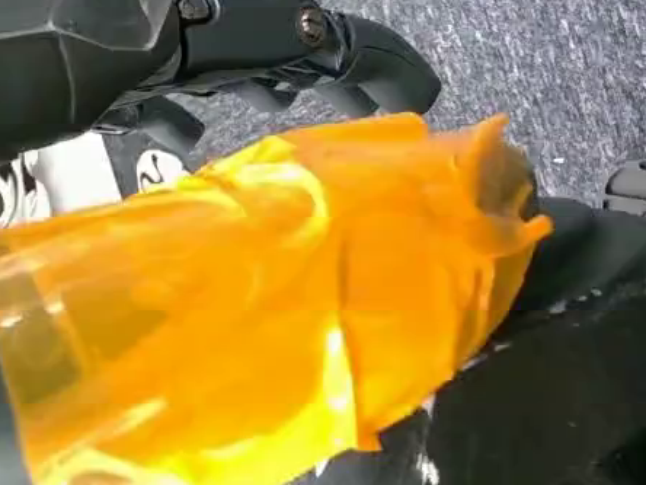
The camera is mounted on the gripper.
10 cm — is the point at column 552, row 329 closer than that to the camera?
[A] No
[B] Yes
[B]

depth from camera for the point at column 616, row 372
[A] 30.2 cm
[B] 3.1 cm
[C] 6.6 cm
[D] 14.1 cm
[C]

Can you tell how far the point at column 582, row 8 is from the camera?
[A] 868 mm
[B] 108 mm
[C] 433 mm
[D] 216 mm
[C]

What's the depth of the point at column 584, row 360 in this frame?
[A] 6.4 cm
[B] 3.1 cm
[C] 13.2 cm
[A]

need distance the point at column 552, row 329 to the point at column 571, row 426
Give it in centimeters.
1.0 cm.

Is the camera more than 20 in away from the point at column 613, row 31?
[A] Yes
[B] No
[B]

